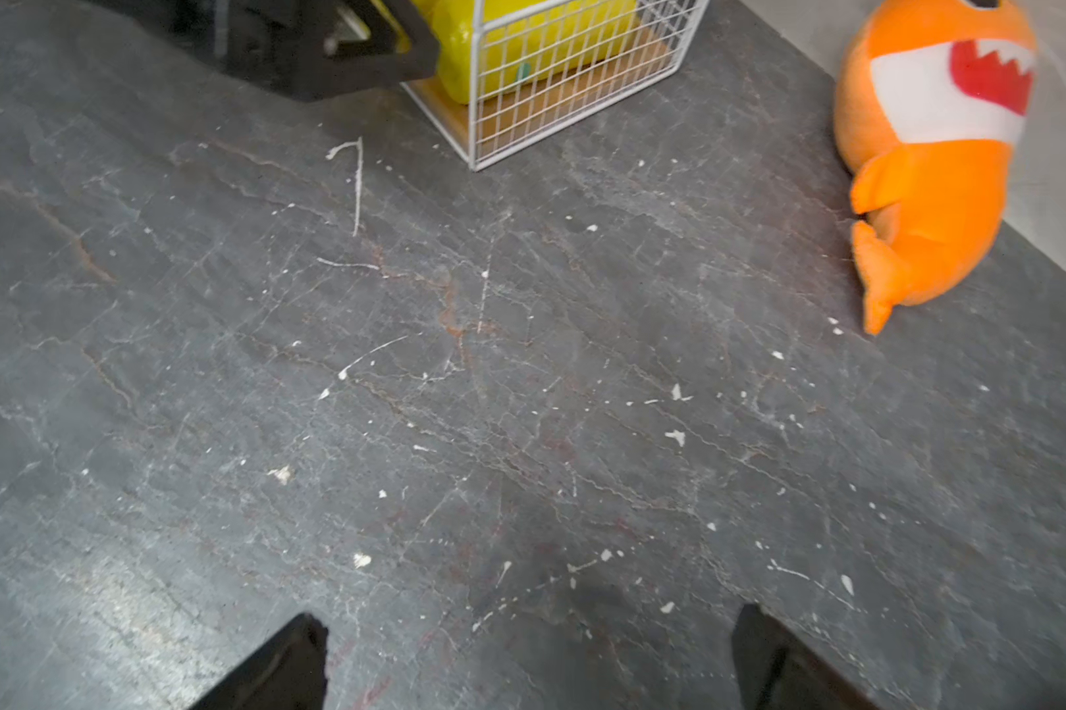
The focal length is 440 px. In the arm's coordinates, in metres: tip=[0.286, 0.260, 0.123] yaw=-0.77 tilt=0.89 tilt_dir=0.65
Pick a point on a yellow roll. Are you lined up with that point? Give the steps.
Yellow roll: pixel (580, 33)
Where the gripper would land, going straight down: (497, 609)
Gap right in the picture ≈ 0.031 m
Gap up in the picture ≈ 0.293 m
Picture right, in the arm's axes = (cos(yaw), sin(yaw)) = (cos(-0.77), sin(-0.77)) = (0.718, -0.696)
Picture up, in the arm's axes = (-sin(yaw), cos(yaw)) = (0.696, 0.718)
Move = gap right × picture right + gap up × picture up = 0.031 × (0.718, -0.696) + 0.293 × (0.696, 0.718) = (0.226, 0.189) m
Target = tip + move = (0.286, 0.260) + (0.226, 0.189) = (0.512, 0.449) m
Distance to move = √(0.226² + 0.189²) = 0.295 m
Lined up (within 0.02 m)? 0.295 ≥ 0.02, so no
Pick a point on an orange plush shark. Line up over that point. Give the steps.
Orange plush shark: pixel (935, 79)
Where the gripper would land, going straight down: (497, 609)
Gap right in the picture ≈ 0.246 m
Gap up in the picture ≈ 0.273 m
Picture right, in the arm's axes = (cos(yaw), sin(yaw)) = (cos(-0.77), sin(-0.77)) = (0.718, -0.696)
Picture up, in the arm's axes = (-sin(yaw), cos(yaw)) = (0.696, 0.718)
Move = gap right × picture right + gap up × picture up = 0.246 × (0.718, -0.696) + 0.273 × (0.696, 0.718) = (0.367, 0.025) m
Target = tip + move = (0.286, 0.260) + (0.367, 0.025) = (0.653, 0.285) m
Distance to move = √(0.367² + 0.025²) = 0.368 m
Already lined up (within 0.02 m)? 0.368 ≥ 0.02, so no
